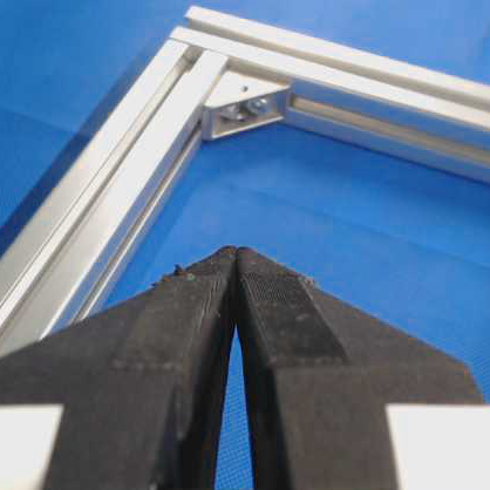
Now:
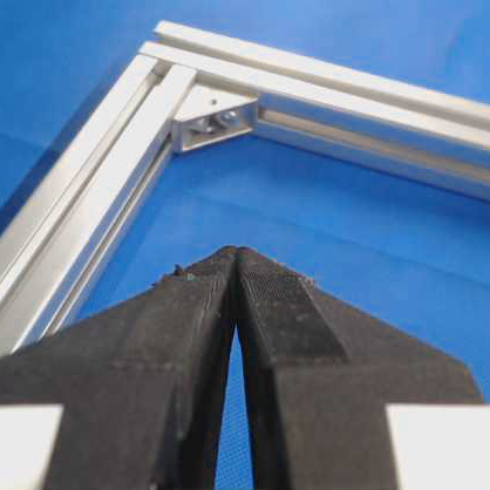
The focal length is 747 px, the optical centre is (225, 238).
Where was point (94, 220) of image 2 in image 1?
[123, 206]
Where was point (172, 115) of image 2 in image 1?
[203, 102]
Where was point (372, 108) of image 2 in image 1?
[406, 98]
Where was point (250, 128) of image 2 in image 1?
[280, 116]
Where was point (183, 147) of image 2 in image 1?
[213, 134]
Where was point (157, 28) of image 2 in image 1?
[188, 14]
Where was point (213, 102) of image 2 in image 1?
[244, 89]
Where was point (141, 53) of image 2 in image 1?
[171, 38]
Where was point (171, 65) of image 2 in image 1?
[202, 50]
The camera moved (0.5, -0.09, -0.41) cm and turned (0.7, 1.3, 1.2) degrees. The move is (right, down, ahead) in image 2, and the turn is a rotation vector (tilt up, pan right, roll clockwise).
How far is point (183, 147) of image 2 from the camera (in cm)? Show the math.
Same point in image 1: (213, 134)
Lens distortion: small
With the camera's turn undone = (213, 134) rotated by (-0.7, -1.3, -1.2) degrees = (194, 144)
Shift in x = 194 − 183 = 11 px
Pixels from centre = 194 − 225 = -31 px
Depth = (focal length × move right − pixels from centre × move ahead) ÷ shift = (747 × 0.5 − (-31) × (-0.41)) ÷ 11 = (373.5 − 12.71) ÷ 11 = 360.79 ÷ 11 = 32.8 cm
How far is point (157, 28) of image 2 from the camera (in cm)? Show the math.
Same point in image 1: (188, 14)
Lens distortion: small
With the camera's turn undone = (188, 14) rotated by (-0.7, -1.3, -1.2) degrees = (167, 25)
Shift in x = 167 − 157 = 10 px
Pixels from centre = 167 − 225 = -58 px
Depth = (focal length × move right − pixels from centre × move ahead) ÷ shift = (747 × 0.5 − (-58) × (-0.41)) ÷ 10 = (373.5 − 23.78) ÷ 10 = 349.72 ÷ 10 = 35.0 cm
